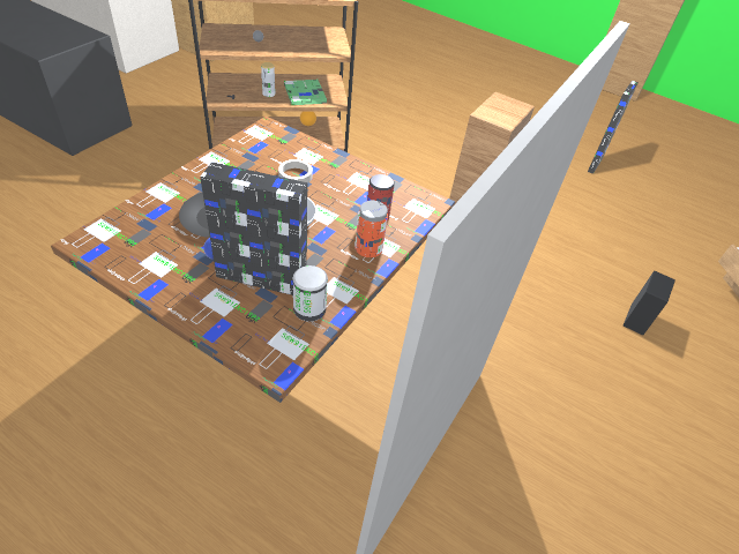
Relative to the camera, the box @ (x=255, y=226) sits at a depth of 1.14 m.
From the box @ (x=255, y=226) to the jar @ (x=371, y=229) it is 0.29 m.
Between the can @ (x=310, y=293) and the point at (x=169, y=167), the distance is 1.82 m.
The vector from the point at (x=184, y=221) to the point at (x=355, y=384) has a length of 0.85 m.
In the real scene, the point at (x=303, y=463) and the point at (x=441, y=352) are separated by 0.95 m, point to point.
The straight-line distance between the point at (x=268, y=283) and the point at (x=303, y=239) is 0.16 m.
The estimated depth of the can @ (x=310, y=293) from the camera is 1.15 m.
